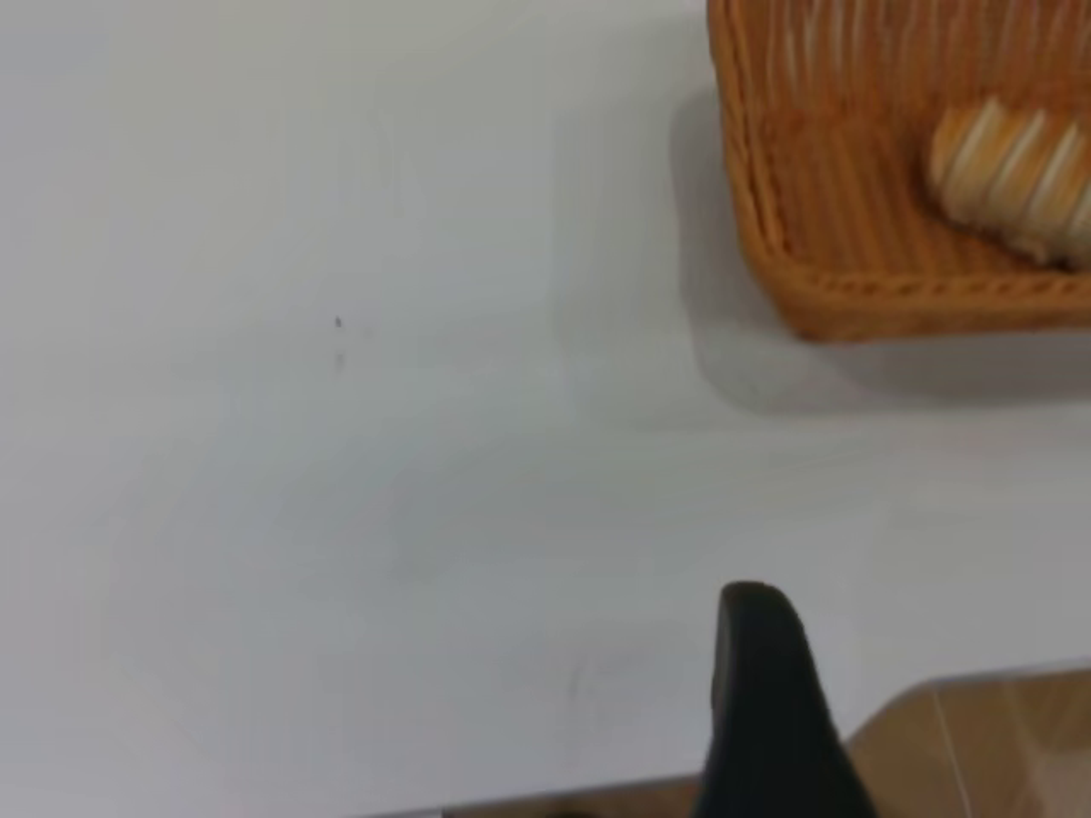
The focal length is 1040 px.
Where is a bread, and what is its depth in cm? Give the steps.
Location: (1015, 164)
Edge pixels: (1002, 241), (1031, 109)
Apparent size = sqrt((1031 - 1002)^2 + (241 - 109)^2) = 135 px
Real size: about 6.1 cm
Distance from the camera = focal length * real size / apparent size = 1040 * 6.1 / 135 = 47.0 cm
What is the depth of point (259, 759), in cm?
42.7
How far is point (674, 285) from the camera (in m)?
0.53
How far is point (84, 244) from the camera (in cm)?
54.6
